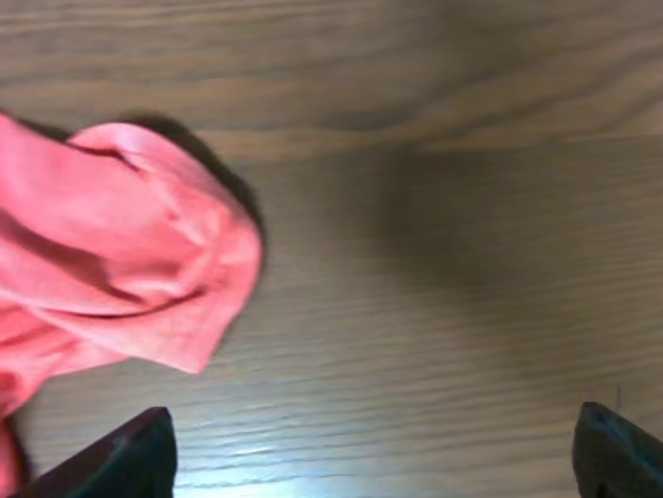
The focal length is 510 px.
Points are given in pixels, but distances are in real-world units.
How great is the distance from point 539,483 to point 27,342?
0.241 meters

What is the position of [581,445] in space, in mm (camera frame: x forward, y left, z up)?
(88, -46, -36)

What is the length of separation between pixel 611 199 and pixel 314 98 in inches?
6.09

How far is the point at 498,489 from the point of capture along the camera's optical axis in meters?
0.223

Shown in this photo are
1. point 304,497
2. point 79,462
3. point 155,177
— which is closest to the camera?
point 79,462

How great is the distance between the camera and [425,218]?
0.243m

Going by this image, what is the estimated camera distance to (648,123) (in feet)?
0.807

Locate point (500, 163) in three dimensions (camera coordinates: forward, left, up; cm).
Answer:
(24.6, -8.3, 4.2)

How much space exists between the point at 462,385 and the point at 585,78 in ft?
0.544

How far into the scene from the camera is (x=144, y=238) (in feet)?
0.807

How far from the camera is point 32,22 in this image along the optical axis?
266 mm

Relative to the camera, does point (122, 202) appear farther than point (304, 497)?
Yes

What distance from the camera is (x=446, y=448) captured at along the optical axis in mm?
227

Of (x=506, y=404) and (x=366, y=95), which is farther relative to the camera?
(x=366, y=95)

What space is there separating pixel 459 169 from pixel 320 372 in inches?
4.62

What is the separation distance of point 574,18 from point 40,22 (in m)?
0.270

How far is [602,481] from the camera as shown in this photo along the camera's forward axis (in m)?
0.080

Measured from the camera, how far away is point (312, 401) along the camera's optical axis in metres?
0.233

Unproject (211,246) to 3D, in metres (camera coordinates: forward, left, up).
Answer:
(0.244, 0.055, 0.001)

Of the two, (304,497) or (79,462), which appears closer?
(79,462)

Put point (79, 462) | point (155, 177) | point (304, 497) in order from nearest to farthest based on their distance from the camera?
point (79, 462)
point (304, 497)
point (155, 177)

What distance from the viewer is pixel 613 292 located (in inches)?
9.21

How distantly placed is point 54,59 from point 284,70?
11.3 centimetres
